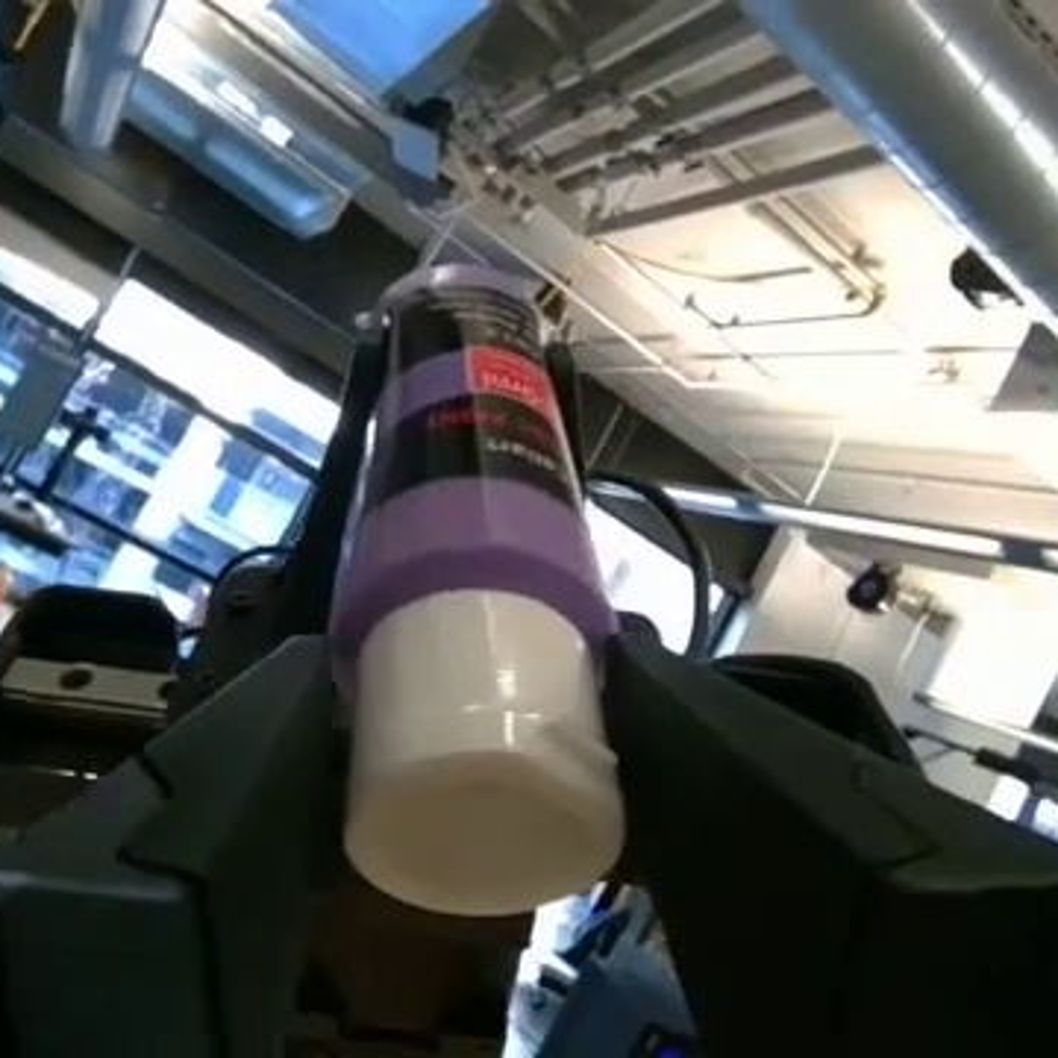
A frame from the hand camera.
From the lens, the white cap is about 8.7 centimeters away.
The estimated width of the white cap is 2.5 centimeters.
